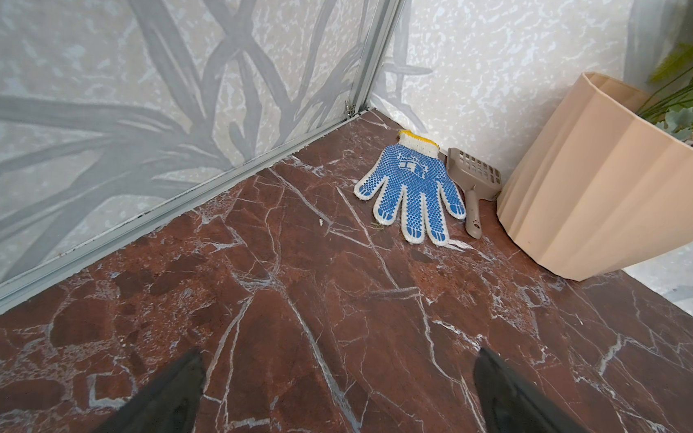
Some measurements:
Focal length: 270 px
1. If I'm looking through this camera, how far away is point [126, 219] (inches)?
11.6 in
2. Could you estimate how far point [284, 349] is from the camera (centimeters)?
22.1 cm
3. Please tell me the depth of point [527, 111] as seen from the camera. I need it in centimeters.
44.1 cm
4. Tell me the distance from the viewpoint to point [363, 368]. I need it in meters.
0.231 m
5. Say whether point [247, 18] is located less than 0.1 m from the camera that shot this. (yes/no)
no
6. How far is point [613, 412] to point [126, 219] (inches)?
20.8 in
